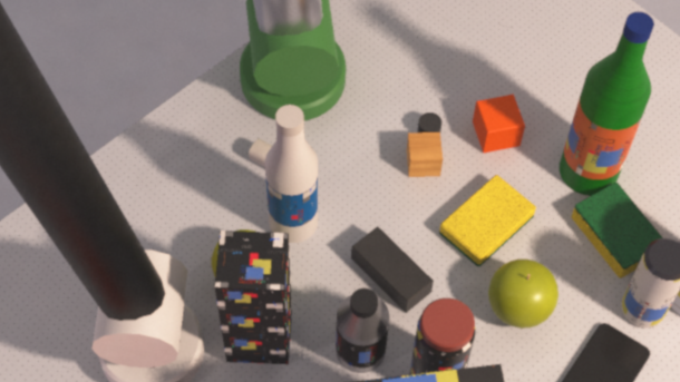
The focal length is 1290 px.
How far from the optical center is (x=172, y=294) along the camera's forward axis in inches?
54.15

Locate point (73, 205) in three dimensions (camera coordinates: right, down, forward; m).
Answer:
(-0.236, 0.013, 1.147)

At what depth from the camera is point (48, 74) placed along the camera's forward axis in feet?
9.29

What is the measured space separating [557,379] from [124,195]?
1.875 feet

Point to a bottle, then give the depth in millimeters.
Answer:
(609, 111), 1453 millimeters

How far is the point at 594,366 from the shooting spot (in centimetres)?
148.4

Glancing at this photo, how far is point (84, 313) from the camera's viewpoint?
151.9 centimetres

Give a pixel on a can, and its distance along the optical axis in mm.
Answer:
(656, 282), 1418 mm

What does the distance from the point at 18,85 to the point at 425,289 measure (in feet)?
2.11

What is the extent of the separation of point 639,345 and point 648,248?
139mm

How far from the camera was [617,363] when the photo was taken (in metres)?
1.49

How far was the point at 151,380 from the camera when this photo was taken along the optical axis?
1440 millimetres

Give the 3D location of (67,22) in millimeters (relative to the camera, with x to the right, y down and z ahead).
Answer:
(-608, -375, 2902)

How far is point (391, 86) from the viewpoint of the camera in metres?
1.69

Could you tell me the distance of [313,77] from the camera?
5.234 feet

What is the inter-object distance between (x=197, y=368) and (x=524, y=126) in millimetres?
500
